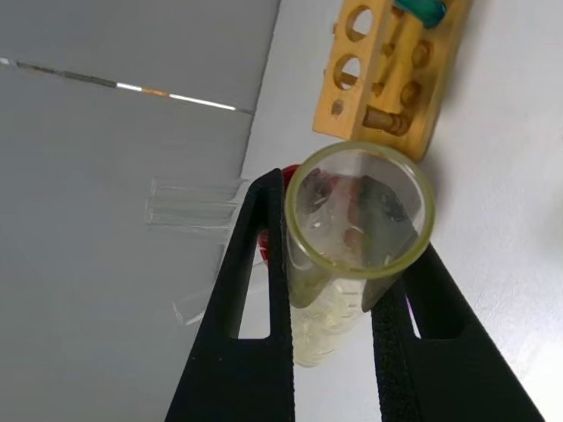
Relative to the camera, the spot at pixel x=111, y=204 sits at a depth of forty-six centimetres.
Depth comparison of the spot at pixel x=445, y=20 and the spot at pixel x=195, y=273: the farther is the spot at pixel x=195, y=273.
From the lens, the spot at pixel x=51, y=153 is about forty-one centimetres away.
Seen from the camera, the spot at pixel x=287, y=2 lies at a depth of forty-nine centimetres.
